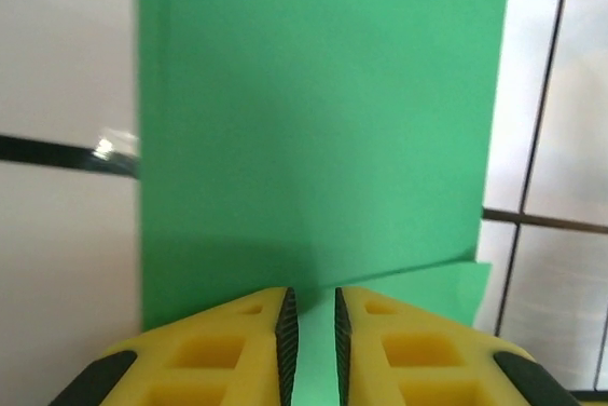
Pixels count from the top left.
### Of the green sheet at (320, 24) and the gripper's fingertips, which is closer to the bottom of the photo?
The gripper's fingertips.

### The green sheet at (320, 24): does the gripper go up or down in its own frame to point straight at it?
Up.

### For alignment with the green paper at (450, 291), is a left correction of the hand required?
No.

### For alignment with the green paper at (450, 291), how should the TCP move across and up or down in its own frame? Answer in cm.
Right: 4.2 cm, then down: 2.3 cm.

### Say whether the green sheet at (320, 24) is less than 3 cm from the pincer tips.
No.

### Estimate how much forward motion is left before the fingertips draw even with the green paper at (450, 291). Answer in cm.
2.8 cm.

